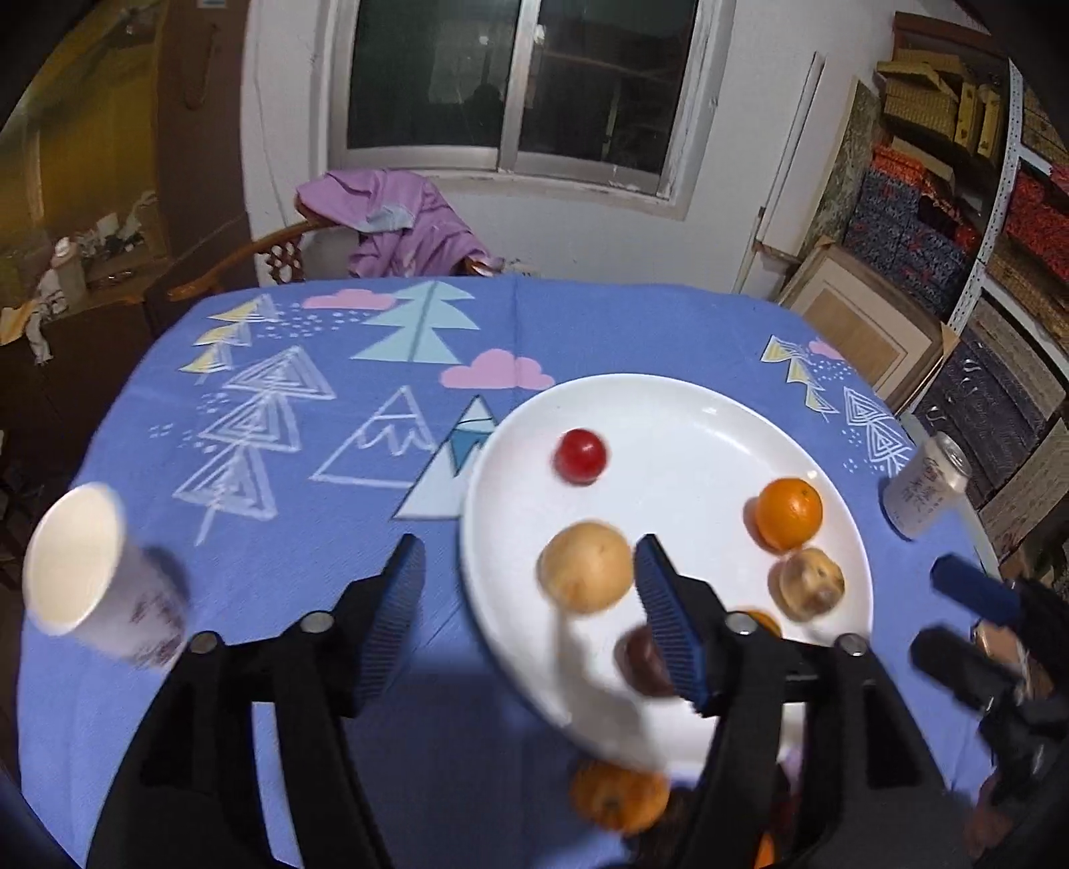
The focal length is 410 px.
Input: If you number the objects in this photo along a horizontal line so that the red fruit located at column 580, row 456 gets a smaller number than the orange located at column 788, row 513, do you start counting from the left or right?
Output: left
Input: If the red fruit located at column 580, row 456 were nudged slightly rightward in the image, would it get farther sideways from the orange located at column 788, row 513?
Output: no
